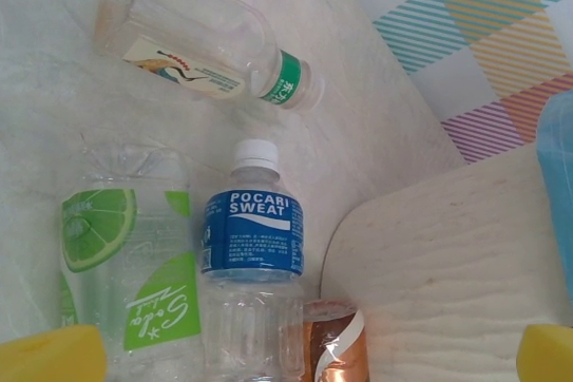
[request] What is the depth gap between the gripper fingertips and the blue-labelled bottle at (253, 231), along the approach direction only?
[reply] 5.3 inches.
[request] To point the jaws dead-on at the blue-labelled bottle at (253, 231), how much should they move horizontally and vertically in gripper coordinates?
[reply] Left by 1.2 inches; down by 2.1 inches.
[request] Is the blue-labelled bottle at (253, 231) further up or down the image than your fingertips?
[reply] Up.
